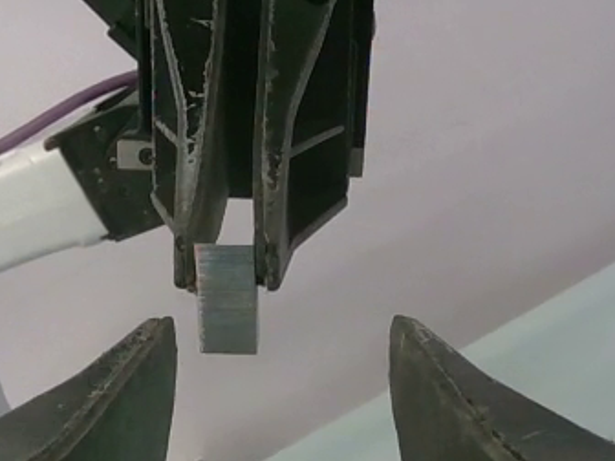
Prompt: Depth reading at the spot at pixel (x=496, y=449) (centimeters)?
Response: 8.0 centimeters.

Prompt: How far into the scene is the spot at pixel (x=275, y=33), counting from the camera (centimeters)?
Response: 18.8 centimeters.

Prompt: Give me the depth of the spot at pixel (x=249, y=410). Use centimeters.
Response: 86.5 centimeters.

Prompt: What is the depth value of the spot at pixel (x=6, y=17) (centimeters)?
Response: 66.8 centimeters.

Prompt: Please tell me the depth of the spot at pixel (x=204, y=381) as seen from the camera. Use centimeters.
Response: 84.4 centimeters.

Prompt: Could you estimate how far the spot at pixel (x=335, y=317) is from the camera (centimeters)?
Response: 84.5 centimeters.

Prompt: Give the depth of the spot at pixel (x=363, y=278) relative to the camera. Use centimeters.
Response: 83.6 centimeters.

